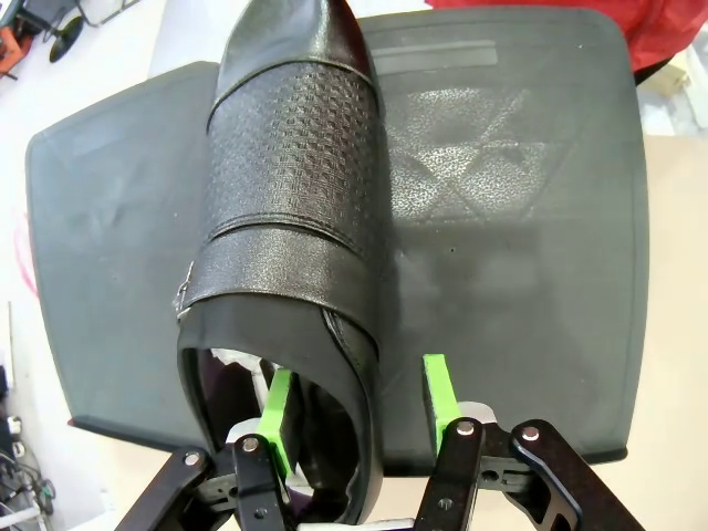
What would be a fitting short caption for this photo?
Gripper holding a black leather item
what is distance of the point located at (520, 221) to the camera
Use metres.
Roughly 0.181 metres.
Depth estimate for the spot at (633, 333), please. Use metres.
Roughly 0.176 metres.
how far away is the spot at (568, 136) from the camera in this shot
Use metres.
Roughly 0.168 metres.
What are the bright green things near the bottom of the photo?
Gripper fingertips
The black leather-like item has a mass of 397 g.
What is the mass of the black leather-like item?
The black leather-like item has a mass of 397 g.
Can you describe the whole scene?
A robotic or hand-held gripper with black arms and green fingertips is at the open end of a black, textured, leather-like item. Behind the item is a dark grey mat on a pale beige surface. Something red is at the top right, and there is clutter on the pale floor to the left.
